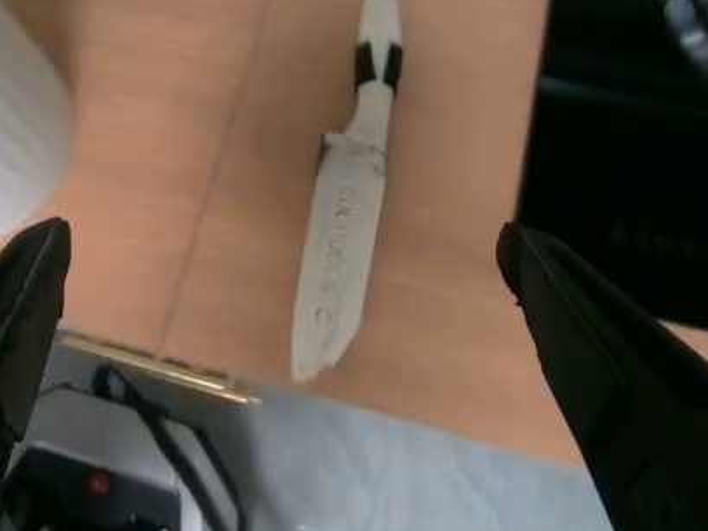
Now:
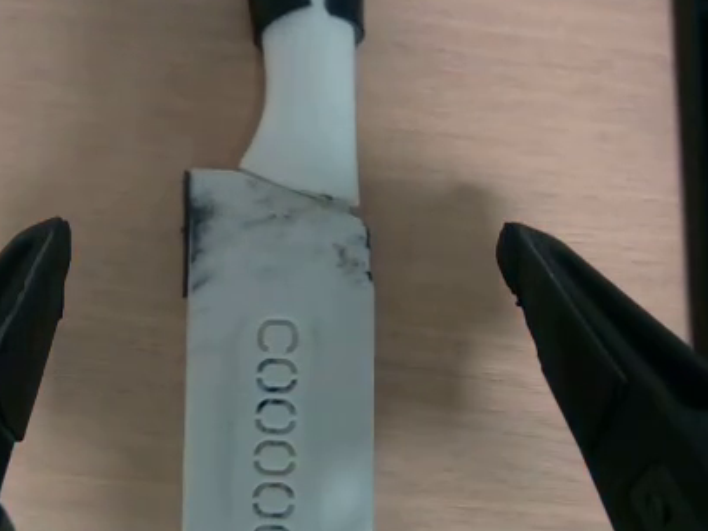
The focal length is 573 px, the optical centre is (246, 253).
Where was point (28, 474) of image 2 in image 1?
[251, 236]
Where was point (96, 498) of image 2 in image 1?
[274, 248]
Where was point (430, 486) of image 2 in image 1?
[399, 264]
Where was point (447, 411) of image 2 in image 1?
[411, 240]
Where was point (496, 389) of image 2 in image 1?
[432, 235]
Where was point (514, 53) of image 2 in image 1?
[466, 112]
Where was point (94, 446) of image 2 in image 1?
[276, 231]
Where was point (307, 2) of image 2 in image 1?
[375, 78]
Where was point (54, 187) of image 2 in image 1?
[273, 140]
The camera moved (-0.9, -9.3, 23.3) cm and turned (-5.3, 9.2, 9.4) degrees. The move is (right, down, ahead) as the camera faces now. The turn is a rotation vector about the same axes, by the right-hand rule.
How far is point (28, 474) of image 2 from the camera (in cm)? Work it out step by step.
Match in image 1: (251, 236)
Lens distortion: small
Corrected for the turn = (251, 236) rotated by (5.3, -9.2, -9.4) degrees = (151, 189)
Parallax in y = 189 - 474 = -285 px
Pixels from centre = 189 - 253 = -64 px
Depth = (focal length * move down - pixels from centre * move ahead) / parallax = (573 * (-9.3) - (-64) * 23.3) / (-285) = (-5328.9 - (-1491.2)) / (-285) = -3837.7 / (-285) = 13.5 cm
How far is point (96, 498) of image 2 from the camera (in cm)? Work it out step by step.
Match in image 1: (274, 248)
Lens distortion: small
Corrected for the turn = (274, 248) rotated by (5.3, -9.2, -9.4) degrees = (176, 198)
Parallax in y = 198 - 498 = -300 px
Pixels from centre = 198 - 253 = -55 px
Depth = (focal length * move down - pixels from centre * move ahead) / parallax = (573 * (-9.3) - (-55) * 23.3) / (-300) = (-5328.9 - (-1281.5)) / (-300) = -4047.4 / (-300) = 13.5 cm
